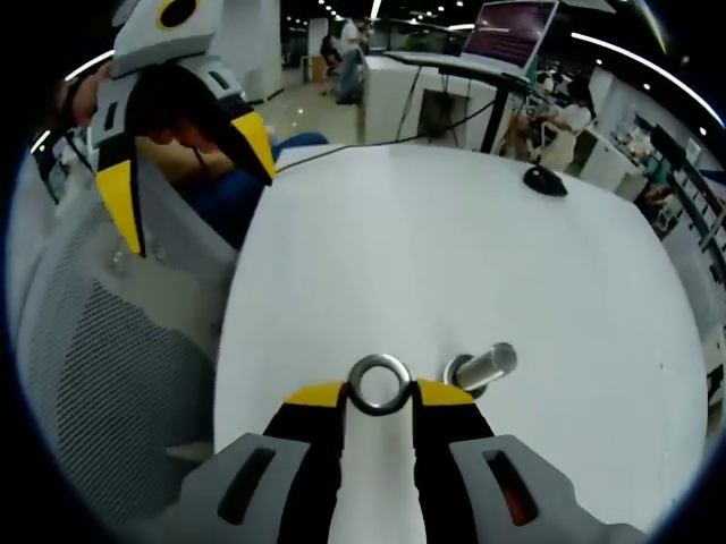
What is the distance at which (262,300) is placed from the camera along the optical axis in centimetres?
19.9

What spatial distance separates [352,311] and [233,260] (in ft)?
0.466

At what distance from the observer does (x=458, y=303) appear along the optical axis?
8.06 inches

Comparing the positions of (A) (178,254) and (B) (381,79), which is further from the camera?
(B) (381,79)

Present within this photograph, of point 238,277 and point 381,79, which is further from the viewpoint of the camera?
point 381,79

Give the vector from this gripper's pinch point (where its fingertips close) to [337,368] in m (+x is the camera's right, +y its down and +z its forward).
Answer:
(-0.029, 0.007, 0.044)

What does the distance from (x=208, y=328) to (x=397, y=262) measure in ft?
0.650

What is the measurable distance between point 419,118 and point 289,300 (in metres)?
2.014

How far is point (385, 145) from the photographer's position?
1.224 feet

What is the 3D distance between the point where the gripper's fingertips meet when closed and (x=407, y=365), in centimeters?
5.3

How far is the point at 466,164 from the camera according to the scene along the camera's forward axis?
35.5 centimetres

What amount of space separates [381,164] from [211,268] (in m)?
0.269

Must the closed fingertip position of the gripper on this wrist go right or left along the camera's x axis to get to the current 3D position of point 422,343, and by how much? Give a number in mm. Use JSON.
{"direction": "right", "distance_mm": 36}

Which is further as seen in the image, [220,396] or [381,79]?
[381,79]

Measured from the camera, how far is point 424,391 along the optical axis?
90 mm

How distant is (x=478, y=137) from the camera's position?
1588mm

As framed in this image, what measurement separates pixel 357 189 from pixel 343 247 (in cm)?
10.0

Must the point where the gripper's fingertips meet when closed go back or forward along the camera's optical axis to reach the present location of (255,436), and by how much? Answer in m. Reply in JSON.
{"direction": "back", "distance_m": 0.071}

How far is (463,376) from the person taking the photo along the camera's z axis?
13.9 centimetres

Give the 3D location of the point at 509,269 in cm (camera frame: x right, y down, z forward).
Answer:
(14.9, -0.8, 22.9)

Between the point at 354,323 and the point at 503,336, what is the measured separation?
0.131 m

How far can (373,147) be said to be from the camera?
1.202 feet

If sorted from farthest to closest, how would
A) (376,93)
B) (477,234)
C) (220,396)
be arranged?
1. (376,93)
2. (477,234)
3. (220,396)

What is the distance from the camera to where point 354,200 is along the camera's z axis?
28.0 cm

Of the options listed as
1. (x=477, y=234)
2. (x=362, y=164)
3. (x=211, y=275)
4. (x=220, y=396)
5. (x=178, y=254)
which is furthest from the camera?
(x=362, y=164)

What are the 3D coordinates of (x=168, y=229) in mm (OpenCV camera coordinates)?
(-182, -42, 155)

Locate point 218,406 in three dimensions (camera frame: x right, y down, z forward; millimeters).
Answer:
(-122, 104, 142)
